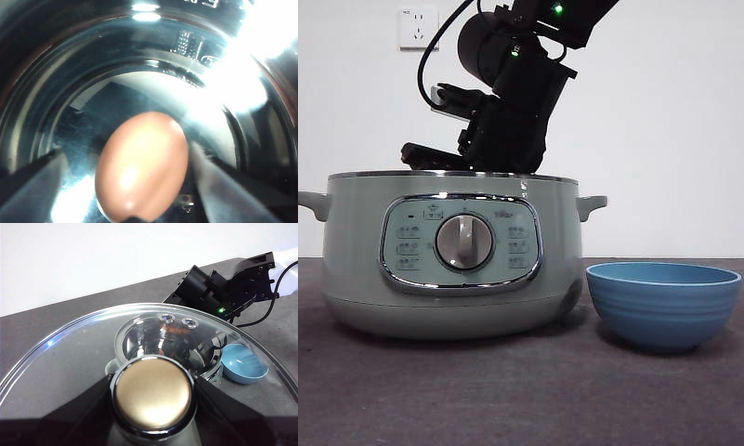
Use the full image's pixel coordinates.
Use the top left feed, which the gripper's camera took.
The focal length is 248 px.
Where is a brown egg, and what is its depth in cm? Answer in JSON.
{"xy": [142, 166], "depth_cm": 11.0}
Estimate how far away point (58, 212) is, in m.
0.152
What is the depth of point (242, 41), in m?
0.125
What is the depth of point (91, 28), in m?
0.144
